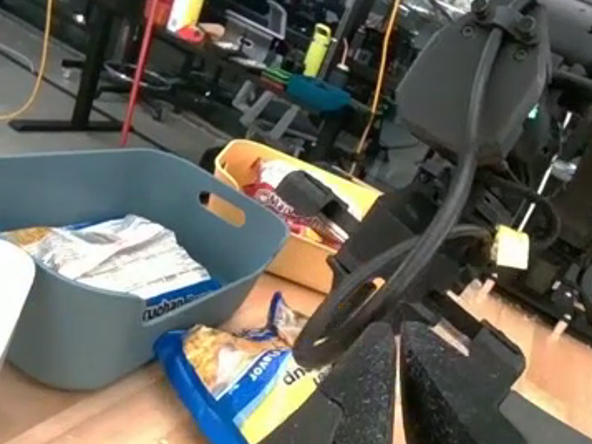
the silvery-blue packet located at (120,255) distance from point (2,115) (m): 2.67
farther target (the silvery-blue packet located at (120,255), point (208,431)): silvery-blue packet located at (120,255)
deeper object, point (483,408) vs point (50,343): point (50,343)
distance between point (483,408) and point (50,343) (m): 0.26
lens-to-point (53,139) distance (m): 2.63
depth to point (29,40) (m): 3.77
